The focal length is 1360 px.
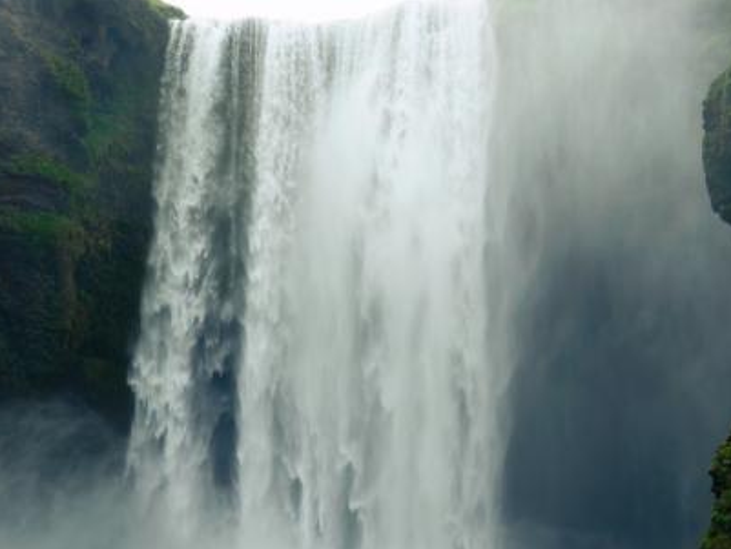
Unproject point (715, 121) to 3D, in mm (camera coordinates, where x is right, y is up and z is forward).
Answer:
(13299, 5822, 52258)

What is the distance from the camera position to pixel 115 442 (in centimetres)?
6723

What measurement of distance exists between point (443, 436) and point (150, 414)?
48.6 ft

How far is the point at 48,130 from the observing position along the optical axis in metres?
66.7

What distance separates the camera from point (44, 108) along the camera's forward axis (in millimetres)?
66990

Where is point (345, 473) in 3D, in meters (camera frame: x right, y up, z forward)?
(-0.95, -9.33, 63.94)

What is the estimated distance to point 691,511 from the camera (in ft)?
217

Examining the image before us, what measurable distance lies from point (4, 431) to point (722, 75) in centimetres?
3712

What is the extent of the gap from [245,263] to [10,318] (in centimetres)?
1166

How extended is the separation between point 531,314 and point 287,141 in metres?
15.2

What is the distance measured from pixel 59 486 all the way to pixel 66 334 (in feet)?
25.3

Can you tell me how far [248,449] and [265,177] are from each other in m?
13.7

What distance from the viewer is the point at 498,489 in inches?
2442

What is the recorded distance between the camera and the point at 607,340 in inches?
2541

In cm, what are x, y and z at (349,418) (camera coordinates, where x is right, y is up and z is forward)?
(-78, -678, 6415)

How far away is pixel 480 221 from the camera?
64985 millimetres

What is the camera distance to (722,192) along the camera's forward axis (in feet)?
170

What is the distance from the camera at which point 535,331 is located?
64704mm
